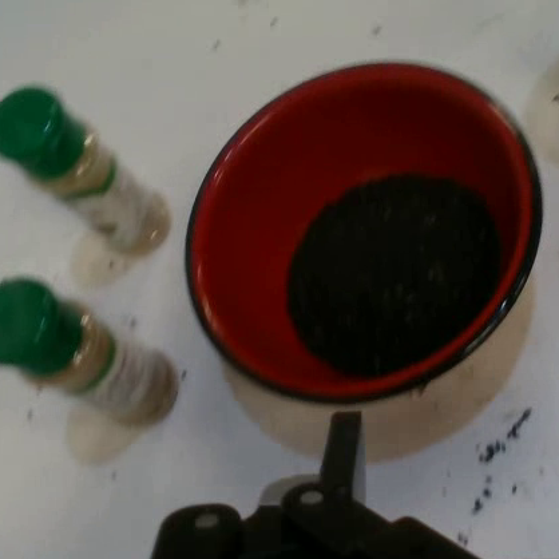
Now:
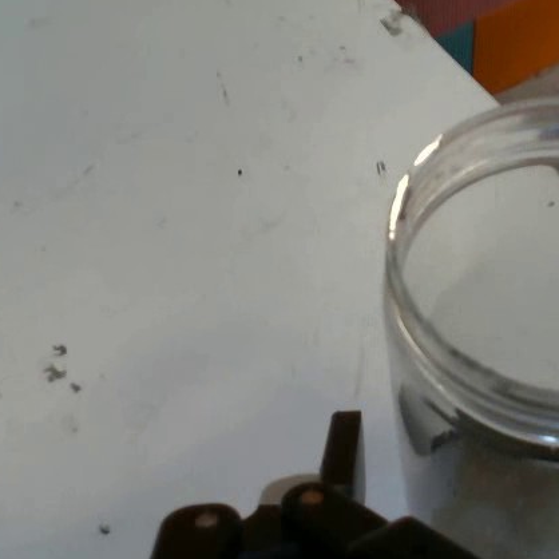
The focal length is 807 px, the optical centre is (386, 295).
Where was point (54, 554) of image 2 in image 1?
[343, 41]
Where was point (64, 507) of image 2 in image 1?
[351, 16]
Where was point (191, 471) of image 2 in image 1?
[434, 1]
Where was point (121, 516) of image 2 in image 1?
[385, 24]
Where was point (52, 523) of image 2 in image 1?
[343, 24]
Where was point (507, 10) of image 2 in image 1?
out of view
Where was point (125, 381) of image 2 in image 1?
out of view
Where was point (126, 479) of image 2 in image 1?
[391, 3]
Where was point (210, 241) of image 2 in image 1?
out of view
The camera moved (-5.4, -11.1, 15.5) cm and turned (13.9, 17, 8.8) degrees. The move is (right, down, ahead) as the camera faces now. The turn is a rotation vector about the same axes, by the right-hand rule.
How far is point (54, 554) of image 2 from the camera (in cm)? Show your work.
Match in image 1: (343, 41)
Lens distortion: small
Corrected for the turn = (343, 41) rotated by (-13.9, -17, -8.8) degrees = (74, 264)
Shift in y = 264 − 554 = -290 px
Pixels from centre = 264 − 295 = -31 px
Depth = (focal length × move down − pixels from centre × move ahead) ÷ shift = (807 × (-11.1) − (-31) × 15.5) ÷ (-290) = (-8957.7 − (-480.5)) ÷ (-290) = -8477.2 ÷ (-290) = 29.2 cm
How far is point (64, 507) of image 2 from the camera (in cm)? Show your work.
Match in image 1: (351, 16)
Lens distortion: small
Corrected for the turn = (351, 16) rotated by (-13.9, -17, -8.8) degrees = (80, 239)
Shift in y = 239 − 507 = -268 px
Pixels from centre = 239 − 295 = -56 px
Depth = (focal length × move down − pixels from centre × move ahead) ÷ shift = (807 × (-11.1) − (-56) × 15.5) ÷ (-268) = (-8957.7 − (-868)) ÷ (-268) = -8089.7 ÷ (-268) = 30.2 cm
